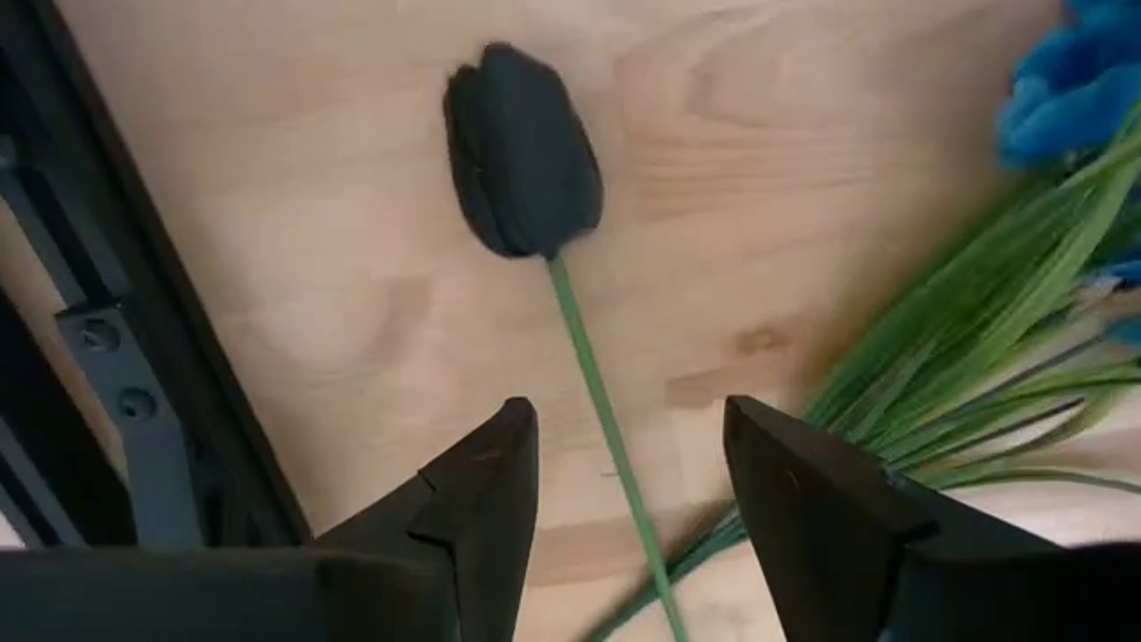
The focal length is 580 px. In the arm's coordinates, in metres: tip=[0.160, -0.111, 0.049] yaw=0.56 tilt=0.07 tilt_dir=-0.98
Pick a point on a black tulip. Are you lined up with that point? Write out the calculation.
Black tulip: pixel (519, 150)
Going straight down, the gripper lands at: (610, 302)
Offset right in the image ≈ -0.024 m
Offset up in the image ≈ 0.045 m
Image right, in the arm's axes = (cos(yaw), sin(yaw)) = (cos(0.56), sin(0.56)) = (0.847, 0.531)
Image up, in the arm's axes = (-sin(yaw), cos(yaw)) = (-0.531, 0.847)
Move = offset right × image right + offset up × image up = -0.024 × (0.847, 0.531) + 0.045 × (-0.531, 0.847) = (-0.044, 0.025) m
Target = tip + move = (0.160, -0.111) + (-0.044, 0.025) = (0.116, -0.086) m
Distance to move = √((-0.044)² + 0.025²) = 0.051 m
Lined up (within 0.02 m)? 0.051 ≥ 0.02, so no
